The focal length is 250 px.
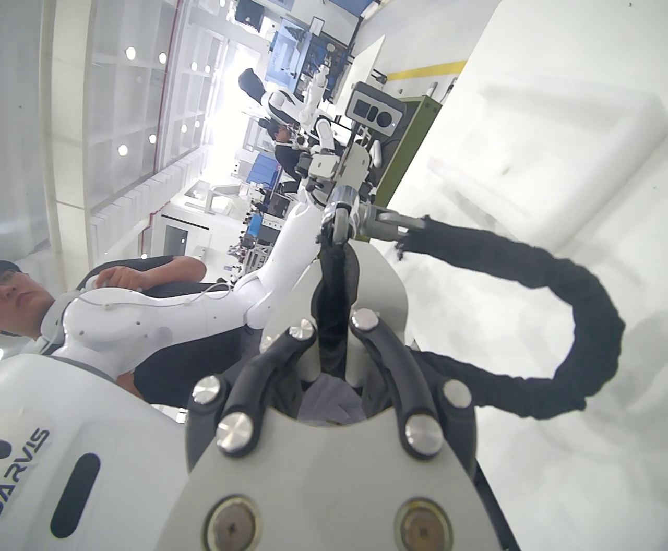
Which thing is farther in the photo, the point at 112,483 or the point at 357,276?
the point at 112,483

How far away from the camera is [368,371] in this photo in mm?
83

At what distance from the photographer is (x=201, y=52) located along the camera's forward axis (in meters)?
5.152

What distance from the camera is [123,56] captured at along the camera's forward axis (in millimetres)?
3807

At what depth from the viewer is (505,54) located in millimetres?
384

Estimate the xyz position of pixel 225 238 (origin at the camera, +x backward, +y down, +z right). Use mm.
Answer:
(-5928, -669, -2551)

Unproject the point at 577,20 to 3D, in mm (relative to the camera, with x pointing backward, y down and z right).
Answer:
(-276, -324, 321)

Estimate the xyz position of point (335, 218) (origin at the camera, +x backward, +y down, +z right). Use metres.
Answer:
(-0.123, -0.024, 0.001)

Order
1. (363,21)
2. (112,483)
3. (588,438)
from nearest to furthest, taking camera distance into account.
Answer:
(588,438) < (112,483) < (363,21)

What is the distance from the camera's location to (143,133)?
4.924 m

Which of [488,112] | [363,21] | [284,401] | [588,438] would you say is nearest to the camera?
[284,401]

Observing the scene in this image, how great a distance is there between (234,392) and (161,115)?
7144mm

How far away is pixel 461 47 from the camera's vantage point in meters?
1.823

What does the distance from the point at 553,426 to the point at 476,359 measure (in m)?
0.102

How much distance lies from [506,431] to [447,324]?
0.484 feet

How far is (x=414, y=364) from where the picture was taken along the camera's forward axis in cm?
7.2

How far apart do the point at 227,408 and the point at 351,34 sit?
21.480 ft

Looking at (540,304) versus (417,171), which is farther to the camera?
(417,171)

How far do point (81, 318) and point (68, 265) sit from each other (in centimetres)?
575.7

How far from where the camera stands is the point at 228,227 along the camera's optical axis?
5.920m

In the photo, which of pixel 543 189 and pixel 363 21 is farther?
pixel 363 21

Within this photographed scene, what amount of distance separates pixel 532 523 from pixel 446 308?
0.250 metres

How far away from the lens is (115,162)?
14.622ft
